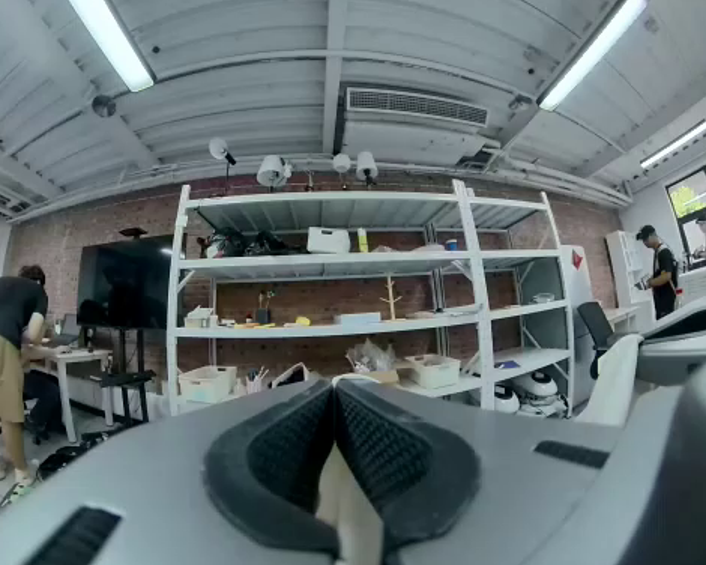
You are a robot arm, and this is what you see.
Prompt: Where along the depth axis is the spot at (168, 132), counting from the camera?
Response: 60.3 inches

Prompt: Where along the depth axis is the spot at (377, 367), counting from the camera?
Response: 52.6 inches

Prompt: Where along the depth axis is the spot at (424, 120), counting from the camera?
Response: 64.0 inches

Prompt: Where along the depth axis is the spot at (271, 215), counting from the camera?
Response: 62.6 inches

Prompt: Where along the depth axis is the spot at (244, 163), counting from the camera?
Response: 72.5 inches

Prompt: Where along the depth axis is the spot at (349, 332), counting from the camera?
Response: 49.2 inches

